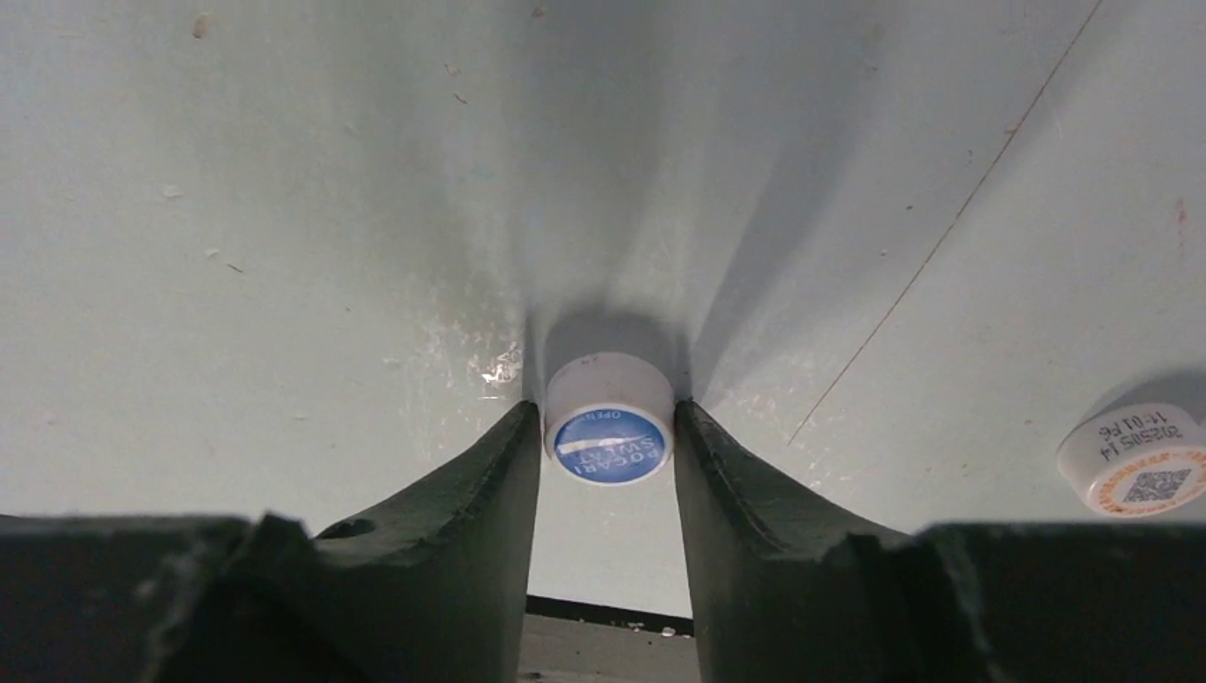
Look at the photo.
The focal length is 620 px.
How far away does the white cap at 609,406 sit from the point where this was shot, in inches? 4.9in
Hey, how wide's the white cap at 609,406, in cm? 2.7cm
